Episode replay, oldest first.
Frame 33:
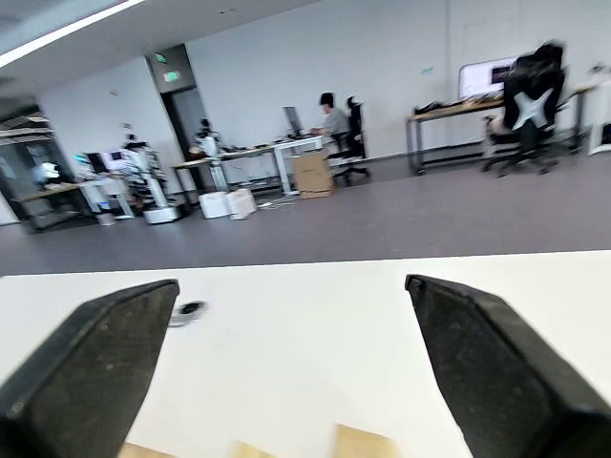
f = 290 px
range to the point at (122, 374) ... 0.068 m
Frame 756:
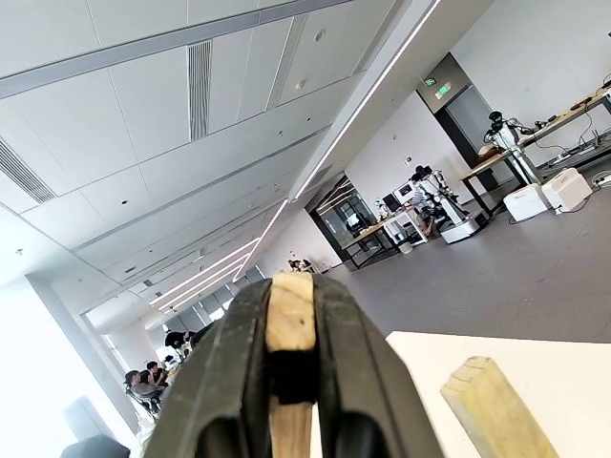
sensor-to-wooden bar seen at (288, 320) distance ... 0.074 m
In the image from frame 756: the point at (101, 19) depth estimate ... 1.374 m
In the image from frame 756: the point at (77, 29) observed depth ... 1.345 m
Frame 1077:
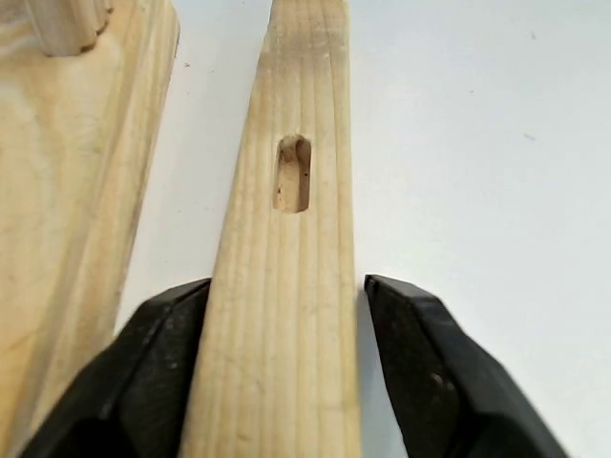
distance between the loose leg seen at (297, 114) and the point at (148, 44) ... 0.086 m
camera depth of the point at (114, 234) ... 0.100 m
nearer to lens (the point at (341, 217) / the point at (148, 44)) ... The point at (341, 217)
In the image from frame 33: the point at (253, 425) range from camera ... 0.212 m
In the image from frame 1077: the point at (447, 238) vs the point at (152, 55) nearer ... The point at (447, 238)
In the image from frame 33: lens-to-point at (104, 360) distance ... 0.062 m
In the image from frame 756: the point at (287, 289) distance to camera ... 0.083 m
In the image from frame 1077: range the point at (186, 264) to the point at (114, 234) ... 0.026 m
